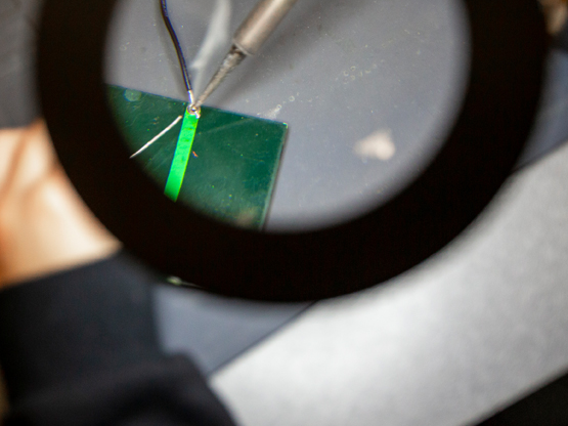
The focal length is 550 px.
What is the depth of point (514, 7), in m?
0.140
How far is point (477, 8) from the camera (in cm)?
14.3
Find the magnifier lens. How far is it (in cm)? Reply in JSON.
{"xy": [302, 77], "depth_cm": 19.7}
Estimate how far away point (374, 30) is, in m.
0.201
